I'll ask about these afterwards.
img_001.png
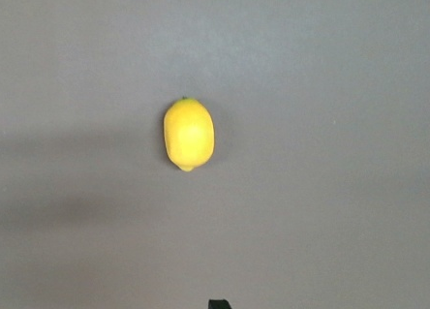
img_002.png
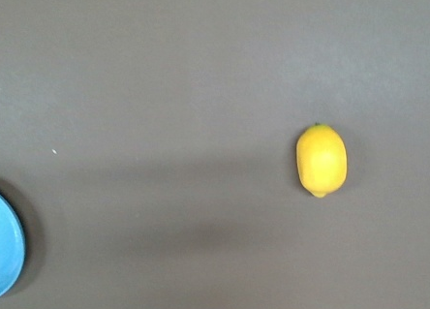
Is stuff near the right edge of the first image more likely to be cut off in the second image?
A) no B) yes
B
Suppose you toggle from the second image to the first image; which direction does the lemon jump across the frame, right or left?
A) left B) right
A
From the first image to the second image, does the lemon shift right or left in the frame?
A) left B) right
B
